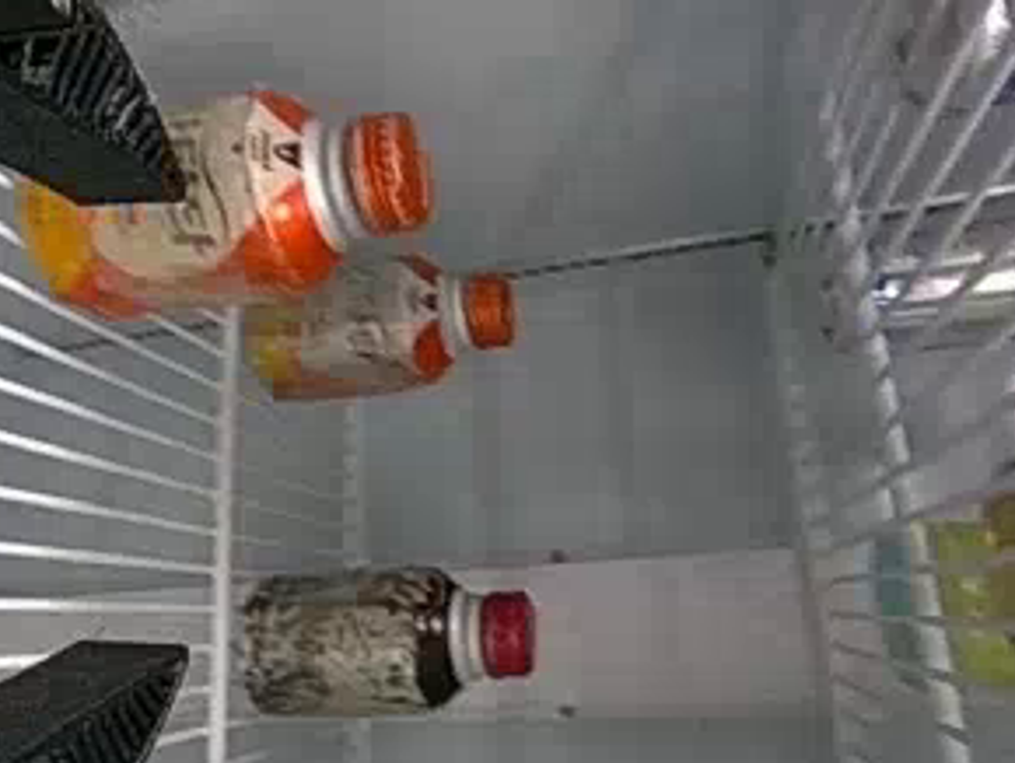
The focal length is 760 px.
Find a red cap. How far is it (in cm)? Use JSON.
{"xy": [509, 614], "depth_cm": 32.0}
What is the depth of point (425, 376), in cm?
37.3
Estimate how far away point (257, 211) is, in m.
0.230
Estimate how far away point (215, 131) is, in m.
0.231
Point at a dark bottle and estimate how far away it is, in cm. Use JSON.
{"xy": [369, 642], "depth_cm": 31.7}
